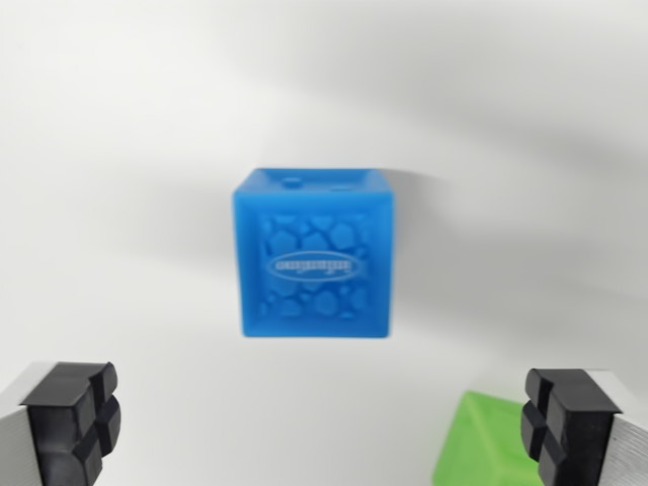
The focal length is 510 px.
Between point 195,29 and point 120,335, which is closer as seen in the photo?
point 195,29

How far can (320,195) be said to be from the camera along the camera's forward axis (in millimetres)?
173

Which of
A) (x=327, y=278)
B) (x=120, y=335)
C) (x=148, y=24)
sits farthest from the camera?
(x=120, y=335)

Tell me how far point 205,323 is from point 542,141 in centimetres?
17.0

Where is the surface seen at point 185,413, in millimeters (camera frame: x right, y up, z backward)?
(-73, -84, -255)

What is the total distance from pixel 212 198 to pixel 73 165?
0.197 feet

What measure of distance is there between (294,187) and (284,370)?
10.1 centimetres

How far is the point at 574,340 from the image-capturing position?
241 millimetres

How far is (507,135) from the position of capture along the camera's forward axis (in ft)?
0.706

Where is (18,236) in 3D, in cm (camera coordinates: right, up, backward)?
(-14.0, 0.4, -23.0)

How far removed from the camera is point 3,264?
9.20 inches

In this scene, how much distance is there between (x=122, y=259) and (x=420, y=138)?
14.3 cm

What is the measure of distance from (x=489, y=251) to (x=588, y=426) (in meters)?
0.138

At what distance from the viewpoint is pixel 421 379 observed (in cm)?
24.8

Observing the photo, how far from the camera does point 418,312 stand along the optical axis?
0.238 m

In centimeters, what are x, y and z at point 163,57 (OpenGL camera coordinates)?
(-6.8, 7.6, -20.8)

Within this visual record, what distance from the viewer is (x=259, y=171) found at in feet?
0.710

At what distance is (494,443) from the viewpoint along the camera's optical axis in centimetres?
21.7

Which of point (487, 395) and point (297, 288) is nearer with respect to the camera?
point (297, 288)

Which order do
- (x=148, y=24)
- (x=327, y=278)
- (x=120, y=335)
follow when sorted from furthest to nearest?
(x=120, y=335) > (x=148, y=24) > (x=327, y=278)

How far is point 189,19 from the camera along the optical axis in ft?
0.669

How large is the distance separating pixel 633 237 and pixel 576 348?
0.057m

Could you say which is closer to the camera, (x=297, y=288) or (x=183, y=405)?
(x=297, y=288)
